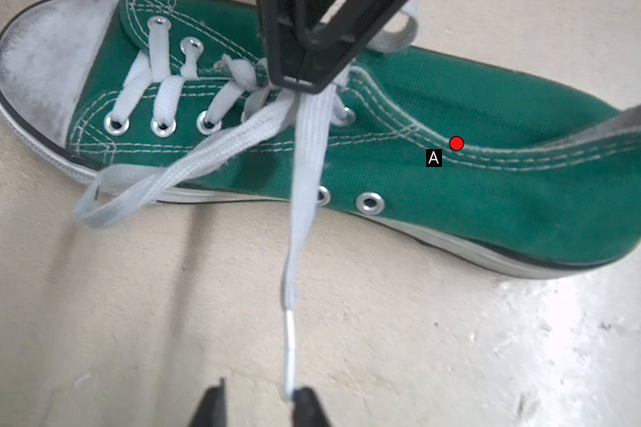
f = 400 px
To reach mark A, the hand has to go right.
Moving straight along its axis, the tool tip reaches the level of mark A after 0.058 m.
